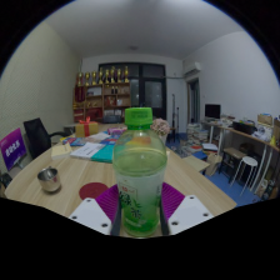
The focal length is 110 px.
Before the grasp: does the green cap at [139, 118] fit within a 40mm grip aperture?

Yes

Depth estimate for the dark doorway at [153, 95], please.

Around 3371mm.

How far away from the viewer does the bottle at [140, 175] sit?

Around 87mm.

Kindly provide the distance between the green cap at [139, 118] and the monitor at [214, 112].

roughly 2646mm

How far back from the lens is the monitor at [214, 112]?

Around 2031mm.

